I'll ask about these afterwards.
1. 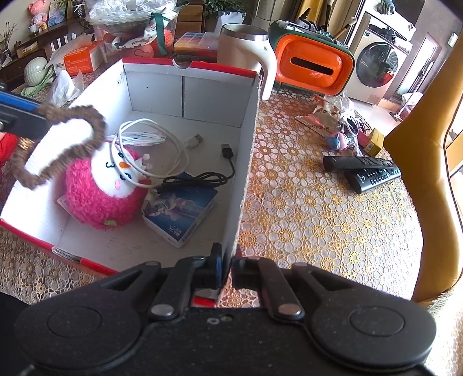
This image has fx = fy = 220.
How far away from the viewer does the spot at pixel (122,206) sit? 19.5 centimeters.
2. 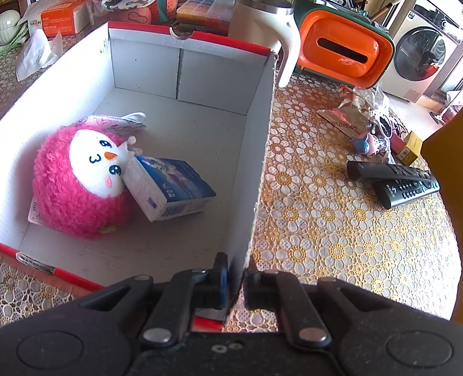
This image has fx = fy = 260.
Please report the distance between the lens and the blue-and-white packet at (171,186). About 20.1 centimeters.
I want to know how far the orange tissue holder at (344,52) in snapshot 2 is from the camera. 39.2 centimeters, roughly.
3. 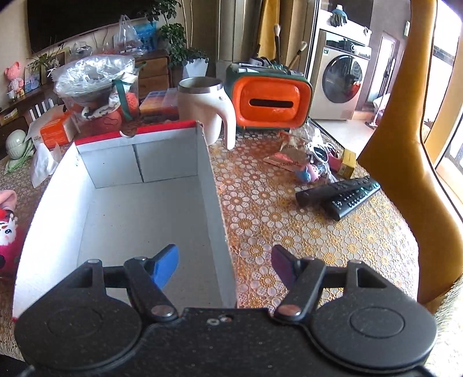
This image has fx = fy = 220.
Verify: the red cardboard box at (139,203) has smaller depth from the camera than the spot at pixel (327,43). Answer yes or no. Yes.
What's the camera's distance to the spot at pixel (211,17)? Roughly 127.9 centimeters.
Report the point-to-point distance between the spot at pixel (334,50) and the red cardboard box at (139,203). Best guess: 177.3 centimeters.
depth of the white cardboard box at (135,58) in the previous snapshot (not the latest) Its depth is about 29.1 centimeters.
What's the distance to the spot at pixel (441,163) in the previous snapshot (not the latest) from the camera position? About 62.2 centimeters from the camera.
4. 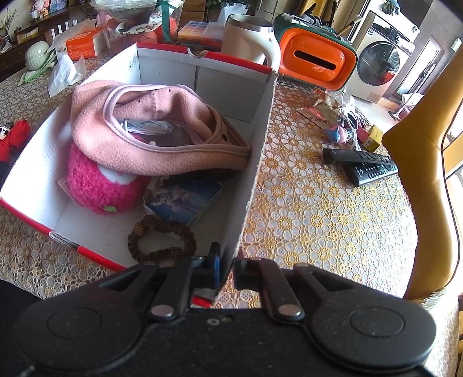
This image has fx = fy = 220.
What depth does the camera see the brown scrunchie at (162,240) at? Close to 22.0 centimeters.
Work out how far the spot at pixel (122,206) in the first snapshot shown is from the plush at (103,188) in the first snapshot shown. Roughly 2.6 centimeters.
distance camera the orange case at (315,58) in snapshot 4 About 36.2 centimeters.
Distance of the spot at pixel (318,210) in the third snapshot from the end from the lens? Roughly 29.2 centimeters from the viewpoint.
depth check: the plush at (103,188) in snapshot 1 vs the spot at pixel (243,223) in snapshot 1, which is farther The spot at pixel (243,223) in snapshot 1, I'd say.
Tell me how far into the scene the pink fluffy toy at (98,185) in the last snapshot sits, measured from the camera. 17.5 centimeters, roughly.
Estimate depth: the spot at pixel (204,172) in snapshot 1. Around 28.5 centimeters.
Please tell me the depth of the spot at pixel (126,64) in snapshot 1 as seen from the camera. 25.0 centimeters or so.
